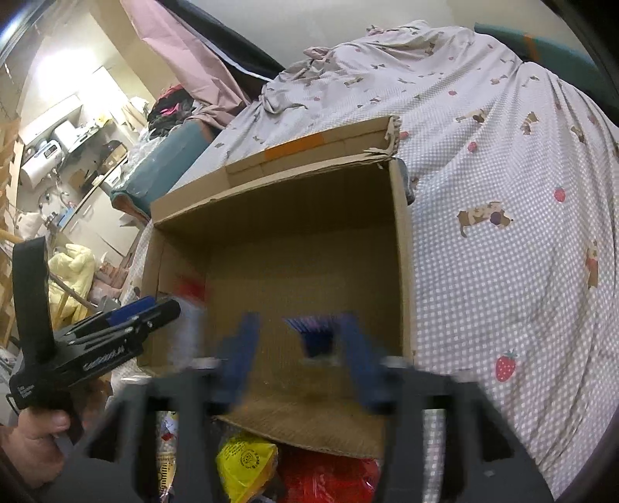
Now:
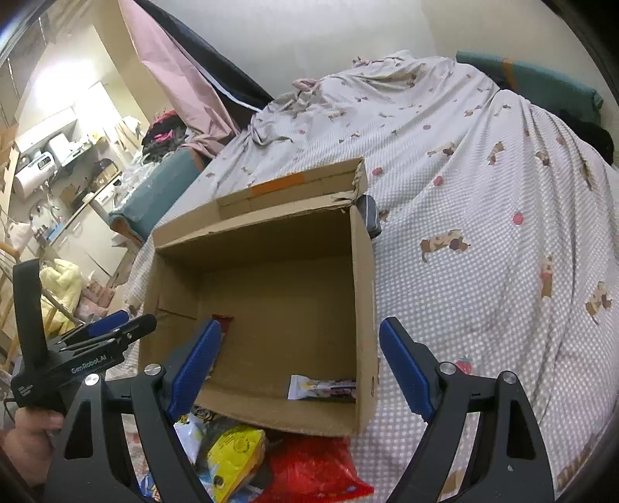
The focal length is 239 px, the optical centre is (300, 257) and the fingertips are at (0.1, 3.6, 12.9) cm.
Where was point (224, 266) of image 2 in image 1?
[233, 240]
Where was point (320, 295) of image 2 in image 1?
[348, 273]
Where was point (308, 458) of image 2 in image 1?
[330, 477]
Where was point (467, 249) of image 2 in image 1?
[509, 224]
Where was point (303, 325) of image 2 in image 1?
[328, 310]
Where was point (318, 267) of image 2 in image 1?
[344, 240]
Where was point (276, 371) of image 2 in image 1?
[296, 364]
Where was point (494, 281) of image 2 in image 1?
[540, 264]
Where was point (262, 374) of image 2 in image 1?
[278, 367]
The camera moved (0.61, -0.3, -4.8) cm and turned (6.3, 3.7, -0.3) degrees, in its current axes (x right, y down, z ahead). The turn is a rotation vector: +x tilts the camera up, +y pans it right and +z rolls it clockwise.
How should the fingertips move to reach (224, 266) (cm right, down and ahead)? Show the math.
Same point in image 1: (233, 240)
Lens distortion: small
With the camera's turn undone = (233, 240) rotated by (-6.3, -3.7, 0.3) degrees = (216, 266)
Shift in x = 216 − 224 = -8 px, too small to triangulate
Depth ≈ 34.7 cm
Right of the camera ≈ -11.4 cm
Down from the camera ≈ 1.3 cm
From the fingertips = (right, down, depth) − fingertips = (-11.4, 1.3, 34.7) − (0.1, 3.6, 12.9) = (-11.5, -2.3, 21.8) cm
Between the fingers? no
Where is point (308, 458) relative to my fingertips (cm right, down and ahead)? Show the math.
Same point in image 1: (330, 477)
Lens distortion: too large to triangulate
Depth ≈ 14.3 cm
Right of the camera ≈ 0.7 cm
Down from the camera ≈ 16.4 cm
From the fingertips = (right, down, depth) − fingertips = (0.7, 16.4, 14.3) − (0.1, 3.6, 12.9) = (0.6, 12.8, 1.4) cm
Between the fingers? no
